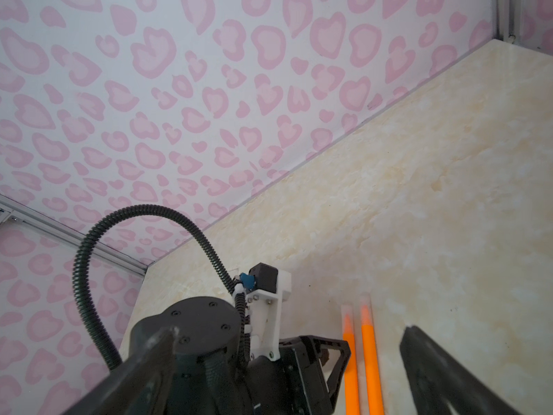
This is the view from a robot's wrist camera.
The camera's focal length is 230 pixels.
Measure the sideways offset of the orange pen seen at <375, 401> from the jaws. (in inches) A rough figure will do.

4 in right

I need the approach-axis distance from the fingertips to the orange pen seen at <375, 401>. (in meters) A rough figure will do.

0.08 m

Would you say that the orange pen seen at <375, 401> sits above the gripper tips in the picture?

no

